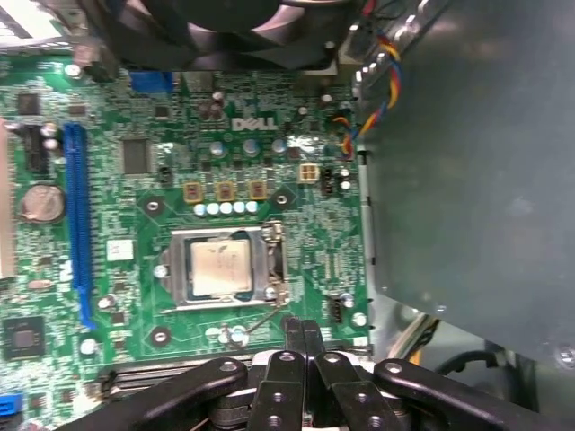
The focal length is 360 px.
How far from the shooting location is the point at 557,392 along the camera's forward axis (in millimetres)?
216

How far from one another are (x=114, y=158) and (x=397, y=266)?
0.172 meters

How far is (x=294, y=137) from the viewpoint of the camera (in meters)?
0.218

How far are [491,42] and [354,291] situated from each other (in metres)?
0.149

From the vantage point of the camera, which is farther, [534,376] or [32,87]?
[534,376]

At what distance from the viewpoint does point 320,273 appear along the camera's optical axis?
0.218m

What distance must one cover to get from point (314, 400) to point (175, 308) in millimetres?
119

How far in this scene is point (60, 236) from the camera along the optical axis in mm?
199

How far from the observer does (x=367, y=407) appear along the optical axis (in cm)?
8.4

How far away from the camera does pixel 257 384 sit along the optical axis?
107 millimetres

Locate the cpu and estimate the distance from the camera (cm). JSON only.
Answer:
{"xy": [220, 268], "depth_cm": 20.5}

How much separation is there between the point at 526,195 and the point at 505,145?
0.018m

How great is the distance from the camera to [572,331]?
9.3 cm

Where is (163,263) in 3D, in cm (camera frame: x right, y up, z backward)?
(-7.0, -2.4, -20.5)

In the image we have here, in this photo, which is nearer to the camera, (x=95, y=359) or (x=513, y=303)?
(x=513, y=303)

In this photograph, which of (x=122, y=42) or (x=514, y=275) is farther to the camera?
(x=122, y=42)

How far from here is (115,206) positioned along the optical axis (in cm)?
20.3

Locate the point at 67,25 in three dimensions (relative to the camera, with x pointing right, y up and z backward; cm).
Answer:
(-11.0, 10.0, -17.8)

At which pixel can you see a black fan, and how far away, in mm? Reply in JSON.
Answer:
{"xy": [243, 27], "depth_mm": 131}
